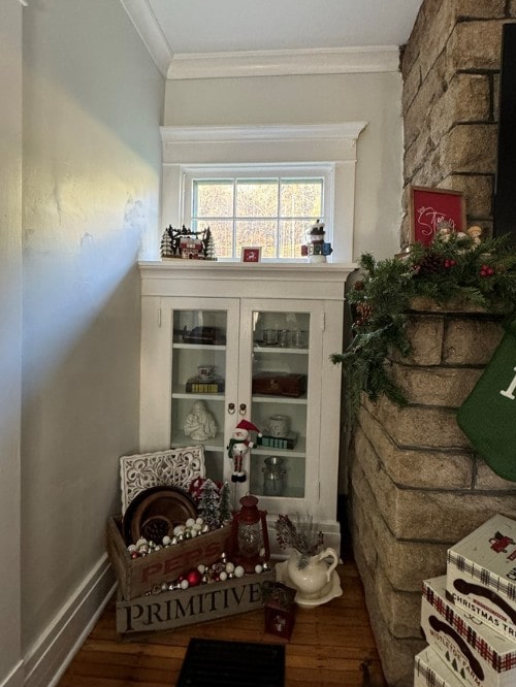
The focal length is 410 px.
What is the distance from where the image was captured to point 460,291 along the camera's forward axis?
117cm

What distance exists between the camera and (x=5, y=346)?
1.10 metres

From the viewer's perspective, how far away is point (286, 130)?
6.94ft

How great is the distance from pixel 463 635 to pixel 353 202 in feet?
6.00

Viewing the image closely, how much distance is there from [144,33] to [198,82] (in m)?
0.40

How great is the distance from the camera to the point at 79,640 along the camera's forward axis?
1.55 meters

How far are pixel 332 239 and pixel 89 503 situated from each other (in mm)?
1670

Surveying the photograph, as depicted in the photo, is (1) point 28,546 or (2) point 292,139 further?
(2) point 292,139

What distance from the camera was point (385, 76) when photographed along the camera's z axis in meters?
2.08

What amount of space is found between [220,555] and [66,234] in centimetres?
138

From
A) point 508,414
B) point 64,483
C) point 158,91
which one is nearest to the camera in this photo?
point 508,414

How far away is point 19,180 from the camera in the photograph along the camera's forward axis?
1107mm

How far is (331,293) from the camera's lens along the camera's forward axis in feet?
6.40

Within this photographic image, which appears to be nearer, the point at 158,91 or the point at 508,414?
the point at 508,414

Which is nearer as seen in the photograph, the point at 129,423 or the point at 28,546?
the point at 28,546

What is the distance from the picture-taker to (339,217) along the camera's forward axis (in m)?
2.16

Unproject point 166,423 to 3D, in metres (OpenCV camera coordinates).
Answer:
(-0.46, 0.40, 2.10)

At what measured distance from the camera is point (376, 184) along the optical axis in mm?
2147

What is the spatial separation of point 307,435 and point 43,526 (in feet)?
3.79

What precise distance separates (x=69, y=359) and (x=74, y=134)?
0.77 m

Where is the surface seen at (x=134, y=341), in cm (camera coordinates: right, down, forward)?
(-59, -1, 201)

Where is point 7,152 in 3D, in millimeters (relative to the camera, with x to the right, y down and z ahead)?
(-648, -497, 1057)

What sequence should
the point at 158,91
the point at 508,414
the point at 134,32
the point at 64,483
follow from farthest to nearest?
1. the point at 158,91
2. the point at 134,32
3. the point at 64,483
4. the point at 508,414
